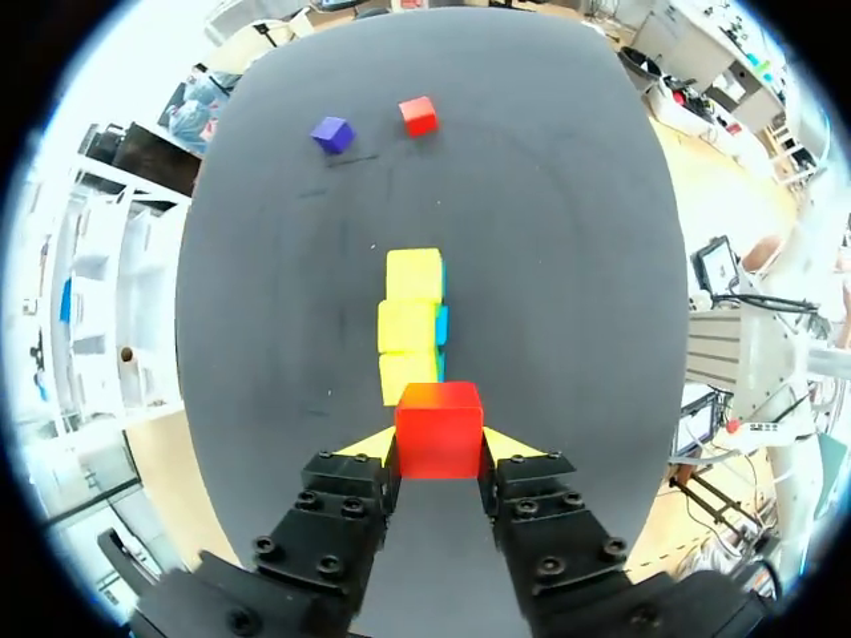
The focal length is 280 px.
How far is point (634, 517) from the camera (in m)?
0.231
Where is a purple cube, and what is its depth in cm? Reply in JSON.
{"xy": [333, 133], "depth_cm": 22.6}
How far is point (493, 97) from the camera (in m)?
0.244
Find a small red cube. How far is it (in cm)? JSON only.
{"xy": [418, 112], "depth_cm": 21.9}
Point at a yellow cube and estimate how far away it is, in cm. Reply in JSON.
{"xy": [415, 269], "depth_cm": 16.2}
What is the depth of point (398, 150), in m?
0.252
